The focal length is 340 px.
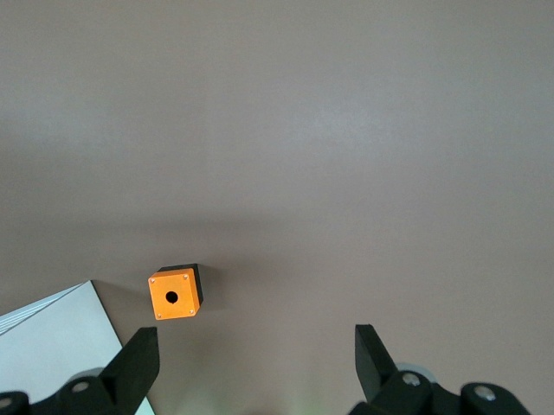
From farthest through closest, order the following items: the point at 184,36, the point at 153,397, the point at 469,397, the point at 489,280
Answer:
the point at 153,397 > the point at 489,280 > the point at 184,36 > the point at 469,397

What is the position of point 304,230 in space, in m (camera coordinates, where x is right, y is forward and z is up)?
(0.047, 0.629, -0.040)

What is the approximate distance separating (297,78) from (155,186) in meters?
0.32

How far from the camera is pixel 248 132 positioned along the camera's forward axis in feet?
1.98

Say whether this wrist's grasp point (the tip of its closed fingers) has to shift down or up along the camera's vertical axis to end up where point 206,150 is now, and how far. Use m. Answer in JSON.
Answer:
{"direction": "up", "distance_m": 0.167}

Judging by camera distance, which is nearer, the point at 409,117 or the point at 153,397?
the point at 409,117

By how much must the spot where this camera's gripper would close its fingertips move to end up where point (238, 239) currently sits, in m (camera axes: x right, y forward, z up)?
(-0.066, 0.469, 0.003)

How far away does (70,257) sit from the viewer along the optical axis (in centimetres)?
64.2

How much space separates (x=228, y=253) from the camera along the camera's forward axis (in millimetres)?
637

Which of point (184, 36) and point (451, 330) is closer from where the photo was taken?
point (184, 36)

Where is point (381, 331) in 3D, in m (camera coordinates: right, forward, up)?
(0.201, 0.656, -0.242)

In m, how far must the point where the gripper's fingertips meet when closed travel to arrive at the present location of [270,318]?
0.52

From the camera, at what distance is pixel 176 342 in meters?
0.67

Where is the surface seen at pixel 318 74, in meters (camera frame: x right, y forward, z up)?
(0.069, 0.587, 0.236)

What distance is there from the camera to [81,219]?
631 mm

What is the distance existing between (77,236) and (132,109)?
26.5 centimetres

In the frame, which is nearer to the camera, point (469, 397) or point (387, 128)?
point (469, 397)

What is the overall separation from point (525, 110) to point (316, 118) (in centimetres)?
37.2

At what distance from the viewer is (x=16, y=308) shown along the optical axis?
65.6 centimetres

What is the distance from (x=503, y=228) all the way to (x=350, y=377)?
41.4 cm

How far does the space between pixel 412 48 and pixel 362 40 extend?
8.9cm

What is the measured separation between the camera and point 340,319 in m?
0.65

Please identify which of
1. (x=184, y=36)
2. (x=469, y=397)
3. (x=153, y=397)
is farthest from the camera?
(x=153, y=397)

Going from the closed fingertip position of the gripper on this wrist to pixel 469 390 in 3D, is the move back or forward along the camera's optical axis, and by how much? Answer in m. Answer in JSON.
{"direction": "back", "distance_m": 0.066}

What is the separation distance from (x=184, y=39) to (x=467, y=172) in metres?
0.56

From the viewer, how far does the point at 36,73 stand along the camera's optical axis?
0.59 meters

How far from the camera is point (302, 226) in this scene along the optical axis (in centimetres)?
62.7
